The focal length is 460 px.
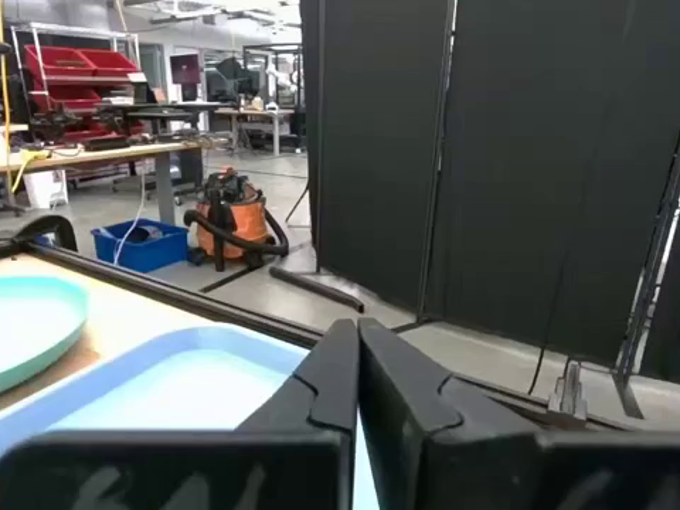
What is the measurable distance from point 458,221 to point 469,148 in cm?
33.2

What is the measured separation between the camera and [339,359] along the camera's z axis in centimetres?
8.0

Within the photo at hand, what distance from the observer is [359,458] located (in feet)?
1.003

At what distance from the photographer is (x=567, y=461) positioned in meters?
0.035

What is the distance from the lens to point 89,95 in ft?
13.677

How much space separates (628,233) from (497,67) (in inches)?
31.48

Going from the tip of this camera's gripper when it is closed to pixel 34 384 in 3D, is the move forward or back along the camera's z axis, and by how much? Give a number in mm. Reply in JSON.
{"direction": "forward", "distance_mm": 270}

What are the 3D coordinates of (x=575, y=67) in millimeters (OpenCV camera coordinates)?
(843, -673, 1690)

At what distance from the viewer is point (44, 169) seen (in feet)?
7.063

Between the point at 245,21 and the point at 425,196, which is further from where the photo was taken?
the point at 245,21

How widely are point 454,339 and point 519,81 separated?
43.49 inches

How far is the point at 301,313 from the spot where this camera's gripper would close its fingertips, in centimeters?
223.3

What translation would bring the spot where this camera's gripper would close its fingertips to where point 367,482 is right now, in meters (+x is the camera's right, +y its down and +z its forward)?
(0.014, 0.124, 0.177)

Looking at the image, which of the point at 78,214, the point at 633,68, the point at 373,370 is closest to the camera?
the point at 373,370

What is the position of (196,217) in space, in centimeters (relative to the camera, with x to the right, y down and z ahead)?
(-90.6, -23.5, 280.7)

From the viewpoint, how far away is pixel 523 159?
1881 mm

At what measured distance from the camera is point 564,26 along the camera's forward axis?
5.485ft

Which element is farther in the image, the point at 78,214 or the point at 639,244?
the point at 78,214

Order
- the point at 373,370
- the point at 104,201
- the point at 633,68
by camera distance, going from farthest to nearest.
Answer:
1. the point at 104,201
2. the point at 633,68
3. the point at 373,370

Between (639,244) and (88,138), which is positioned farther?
(88,138)

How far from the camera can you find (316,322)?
2238 millimetres

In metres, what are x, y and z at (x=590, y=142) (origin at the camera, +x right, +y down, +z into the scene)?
(0.915, -0.413, 1.734)

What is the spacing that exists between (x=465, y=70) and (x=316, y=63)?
3.152ft

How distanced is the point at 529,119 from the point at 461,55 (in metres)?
0.391

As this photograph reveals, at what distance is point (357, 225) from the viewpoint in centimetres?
257.9

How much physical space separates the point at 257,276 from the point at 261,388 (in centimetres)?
243.5

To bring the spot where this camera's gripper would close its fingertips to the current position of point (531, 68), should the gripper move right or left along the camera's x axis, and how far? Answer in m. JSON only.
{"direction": "right", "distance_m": 0.719}
